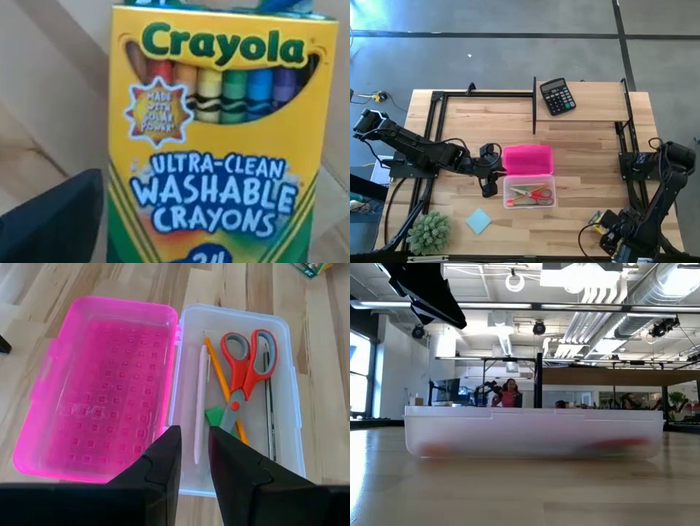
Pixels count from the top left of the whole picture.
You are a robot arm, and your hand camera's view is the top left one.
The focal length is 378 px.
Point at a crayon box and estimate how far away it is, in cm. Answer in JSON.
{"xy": [219, 130], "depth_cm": 11.9}
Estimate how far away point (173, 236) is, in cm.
12.4
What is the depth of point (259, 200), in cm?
12.3
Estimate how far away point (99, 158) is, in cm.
15.5
